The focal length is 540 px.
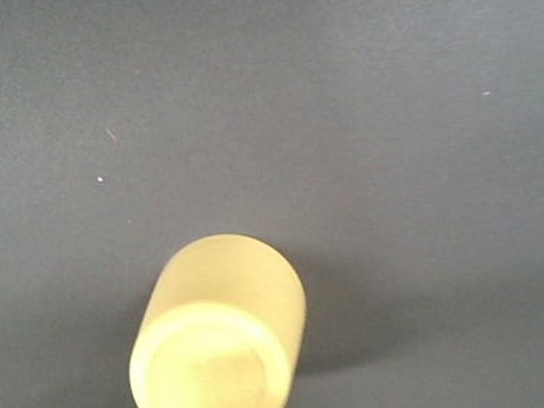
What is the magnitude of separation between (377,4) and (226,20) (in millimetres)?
69

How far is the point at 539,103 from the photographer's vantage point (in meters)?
0.258

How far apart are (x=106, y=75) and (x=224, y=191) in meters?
0.076

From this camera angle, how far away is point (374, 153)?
0.259 m

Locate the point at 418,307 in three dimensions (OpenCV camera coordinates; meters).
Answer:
(0.073, 0.052, 0.268)

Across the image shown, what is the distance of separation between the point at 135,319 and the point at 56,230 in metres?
0.058

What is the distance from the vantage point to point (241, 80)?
253 millimetres

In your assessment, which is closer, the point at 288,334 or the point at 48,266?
the point at 288,334

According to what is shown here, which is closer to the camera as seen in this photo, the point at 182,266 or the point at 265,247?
the point at 182,266

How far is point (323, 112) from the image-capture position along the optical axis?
0.256m

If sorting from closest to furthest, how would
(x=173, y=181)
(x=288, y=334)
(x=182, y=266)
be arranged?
1. (x=288, y=334)
2. (x=182, y=266)
3. (x=173, y=181)

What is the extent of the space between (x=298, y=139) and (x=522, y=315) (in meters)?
0.143

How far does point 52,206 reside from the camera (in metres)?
0.257

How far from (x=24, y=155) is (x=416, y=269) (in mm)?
197

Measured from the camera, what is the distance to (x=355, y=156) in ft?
0.848

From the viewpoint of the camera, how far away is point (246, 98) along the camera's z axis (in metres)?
0.254

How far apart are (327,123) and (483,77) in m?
0.075

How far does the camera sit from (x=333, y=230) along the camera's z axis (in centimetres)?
26.2

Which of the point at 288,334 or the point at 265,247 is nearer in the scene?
the point at 288,334

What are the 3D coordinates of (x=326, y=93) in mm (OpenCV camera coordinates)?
(25, -51, 255)

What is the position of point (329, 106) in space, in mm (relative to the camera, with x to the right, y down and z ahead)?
(26, -45, 255)

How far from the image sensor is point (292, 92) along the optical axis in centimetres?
25.4

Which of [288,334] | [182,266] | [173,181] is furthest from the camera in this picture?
[173,181]
